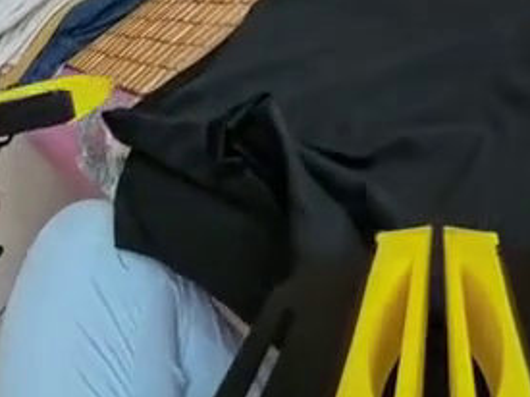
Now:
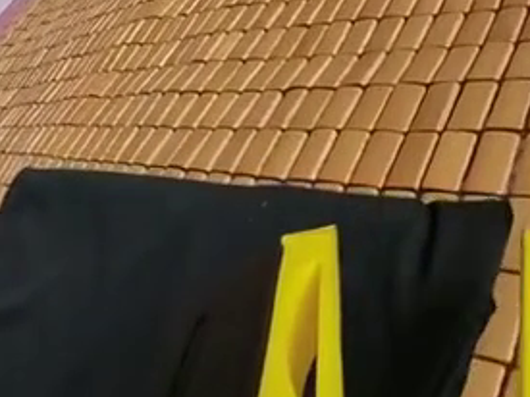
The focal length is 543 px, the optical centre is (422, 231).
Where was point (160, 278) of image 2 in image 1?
[464, 49]
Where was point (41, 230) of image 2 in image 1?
[307, 22]
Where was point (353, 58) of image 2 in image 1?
out of view
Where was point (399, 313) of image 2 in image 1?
out of view
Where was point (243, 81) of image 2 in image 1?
out of view
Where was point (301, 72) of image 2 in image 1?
out of view
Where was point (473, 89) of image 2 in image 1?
out of view
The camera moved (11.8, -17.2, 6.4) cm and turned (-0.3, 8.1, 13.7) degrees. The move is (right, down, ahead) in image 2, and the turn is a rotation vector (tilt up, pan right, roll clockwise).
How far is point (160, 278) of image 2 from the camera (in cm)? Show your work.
In image 1: (464, 49)
Lens distortion: too large to triangulate
Depth by eye ~ 34.5 cm
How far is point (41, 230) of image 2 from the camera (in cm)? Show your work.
In image 1: (307, 22)
Lens distortion: too large to triangulate
Depth by eye ~ 43.6 cm
